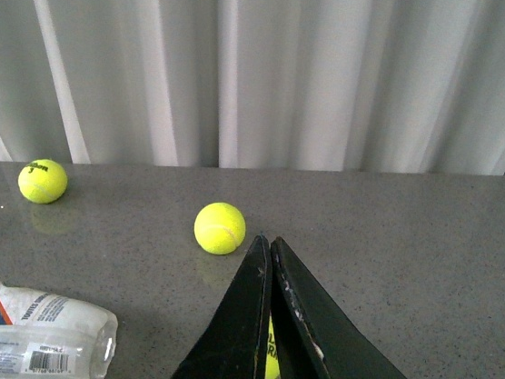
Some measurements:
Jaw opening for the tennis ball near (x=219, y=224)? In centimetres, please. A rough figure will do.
7 centimetres

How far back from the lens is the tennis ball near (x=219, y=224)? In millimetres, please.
455 millimetres

